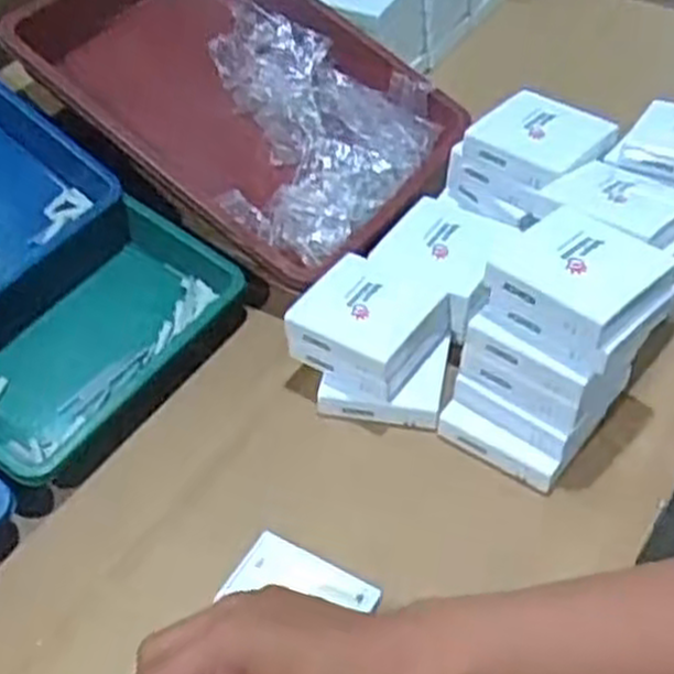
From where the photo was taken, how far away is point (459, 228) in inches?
26.41

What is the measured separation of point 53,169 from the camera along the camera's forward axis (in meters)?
0.720

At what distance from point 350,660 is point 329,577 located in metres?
0.124

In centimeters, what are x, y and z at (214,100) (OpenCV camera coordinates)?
(-10.9, -20.9, 78.4)

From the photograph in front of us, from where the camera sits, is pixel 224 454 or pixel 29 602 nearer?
pixel 29 602

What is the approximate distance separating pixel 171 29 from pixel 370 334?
0.379 m

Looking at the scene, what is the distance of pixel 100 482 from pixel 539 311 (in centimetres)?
31.6

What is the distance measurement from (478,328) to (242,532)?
214 millimetres

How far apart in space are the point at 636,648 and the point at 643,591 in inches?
1.01

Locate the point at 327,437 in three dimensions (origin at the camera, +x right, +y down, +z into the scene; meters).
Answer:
(-0.007, 0.073, 0.635)

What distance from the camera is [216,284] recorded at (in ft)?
2.299

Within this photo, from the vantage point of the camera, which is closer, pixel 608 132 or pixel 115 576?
pixel 115 576

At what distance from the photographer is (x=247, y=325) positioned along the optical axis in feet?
2.232

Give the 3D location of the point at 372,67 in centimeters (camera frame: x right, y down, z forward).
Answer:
(3.2, -24.5, 81.4)

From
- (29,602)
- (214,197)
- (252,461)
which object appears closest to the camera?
(29,602)

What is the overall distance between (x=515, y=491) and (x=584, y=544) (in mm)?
56

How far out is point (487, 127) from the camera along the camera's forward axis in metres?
0.685

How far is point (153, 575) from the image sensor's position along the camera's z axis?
59.2 centimetres

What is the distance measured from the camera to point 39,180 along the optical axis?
2.350 feet

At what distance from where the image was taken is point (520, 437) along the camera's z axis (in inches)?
23.06

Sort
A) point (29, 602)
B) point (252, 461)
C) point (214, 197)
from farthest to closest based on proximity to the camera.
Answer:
1. point (214, 197)
2. point (252, 461)
3. point (29, 602)

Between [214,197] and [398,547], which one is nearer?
[398,547]

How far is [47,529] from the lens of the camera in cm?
57.7
